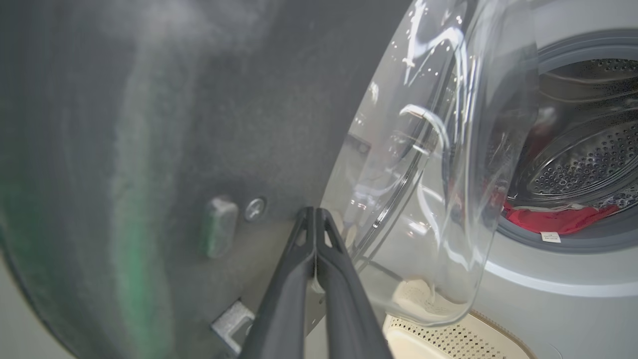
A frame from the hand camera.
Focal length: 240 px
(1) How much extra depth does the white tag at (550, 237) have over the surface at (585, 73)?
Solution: about 98 millimeters
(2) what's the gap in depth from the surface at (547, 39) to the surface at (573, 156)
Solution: about 59 millimeters
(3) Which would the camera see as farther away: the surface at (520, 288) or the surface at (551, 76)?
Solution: the surface at (520, 288)
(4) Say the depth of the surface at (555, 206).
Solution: about 412 millimeters
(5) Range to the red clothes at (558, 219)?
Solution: about 408 millimeters
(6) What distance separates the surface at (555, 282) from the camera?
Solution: about 416 millimeters
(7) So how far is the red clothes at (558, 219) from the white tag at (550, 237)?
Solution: about 34 millimeters
